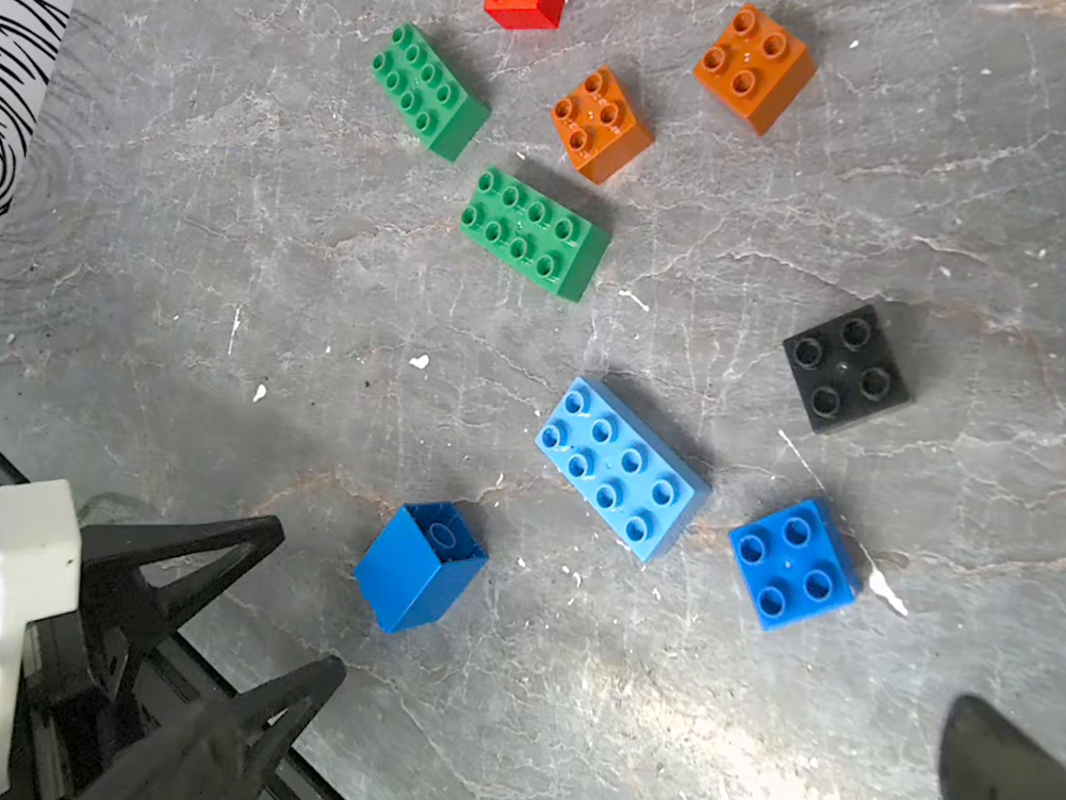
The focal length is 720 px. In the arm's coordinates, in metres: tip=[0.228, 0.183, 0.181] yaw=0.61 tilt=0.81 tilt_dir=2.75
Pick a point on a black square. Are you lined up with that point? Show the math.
Black square: at (840, 360)
Going straight down, the gripper lands at: (831, 586)
Error right in the picture: about 0.007 m
Error up in the picture: about 0.067 m
Picture right, in the arm's axes = (cos(yaw), sin(yaw)) = (cos(0.61), sin(0.61)) = (0.820, 0.573)
Picture up, in the arm's axes = (-sin(yaw), cos(yaw)) = (-0.573, 0.820)
Move = error right * picture right + error up * picture up = 0.007 * (0.820, 0.573) + 0.067 * (-0.573, 0.820) = (-0.033, 0.059) m
New position = tip + move = (0.228, 0.183) + (-0.033, 0.059) = (0.195, 0.242) m
Length of the move = sqrt((-0.033)^2 + 0.059^2) = 0.068 m
Lined up (within 0.02 m)? 0.068 >= 0.02, so no
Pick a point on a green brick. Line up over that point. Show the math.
Green brick: at (542, 240)
Going straight down, the gripper lands at: (831, 586)
Error right in the picture: about -0.110 m
Error up in the picture: about 0.122 m
Picture right, in the arm's axes = (cos(yaw), sin(yaw)) = (cos(0.61), sin(0.61)) = (0.820, 0.573)
Picture up, in the arm's axes = (-sin(yaw), cos(yaw)) = (-0.573, 0.820)
Move = error right * picture right + error up * picture up = -0.110 * (0.820, 0.573) + 0.122 * (-0.573, 0.820) = (-0.160, 0.037) m
New position = tip + move = (0.228, 0.183) + (-0.160, 0.037) = (0.068, 0.220) m
Length of the move = sqrt((-0.160)^2 + 0.037^2) = 0.164 m
Lined up already (within 0.02 m)? 0.164 >= 0.02, so no
